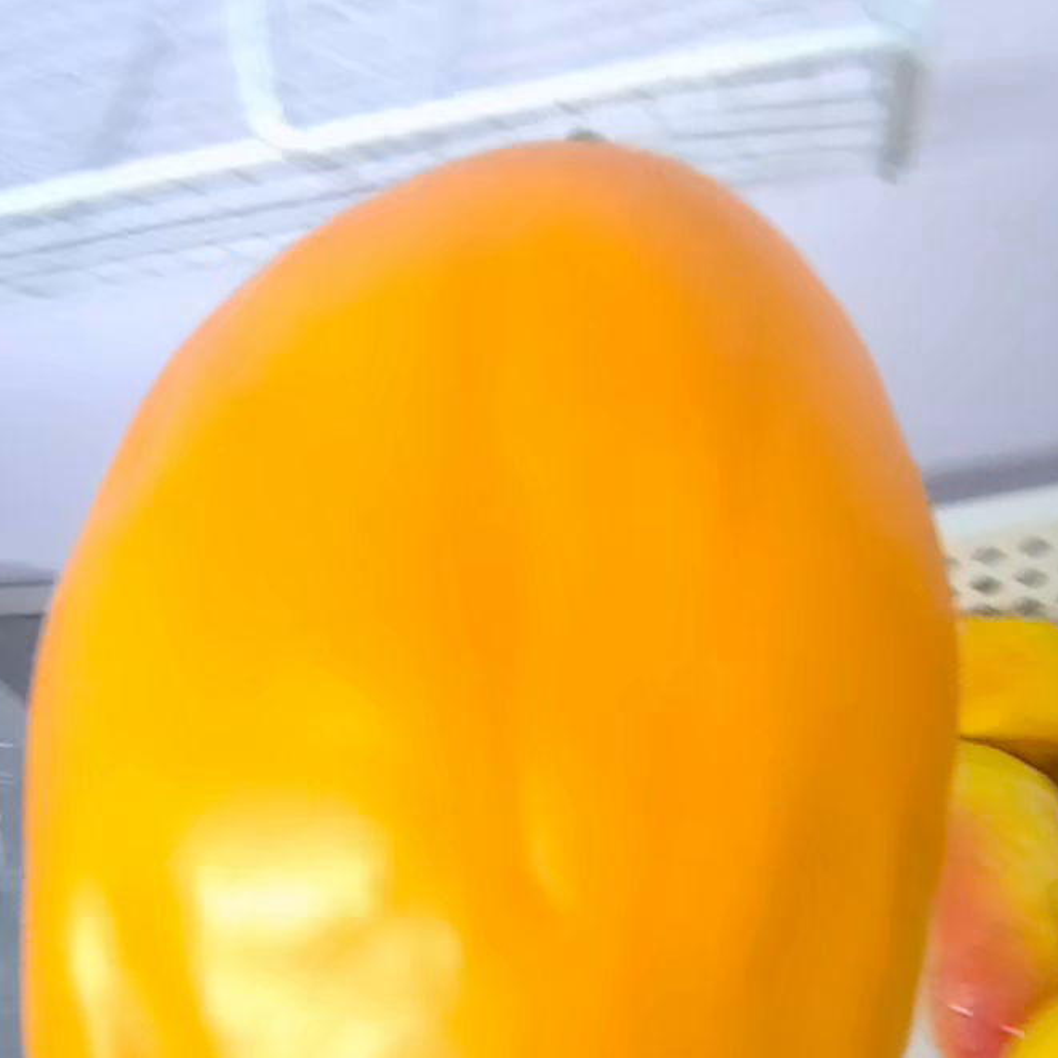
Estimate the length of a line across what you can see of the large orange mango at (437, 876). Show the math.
Physical size ≈ 6.1 cm
Edges: (28, 876), (933, 876)
Apparent size = 933 - 28 = 905 px
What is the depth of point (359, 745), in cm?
6.2
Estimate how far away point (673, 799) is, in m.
0.063
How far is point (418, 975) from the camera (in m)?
0.061
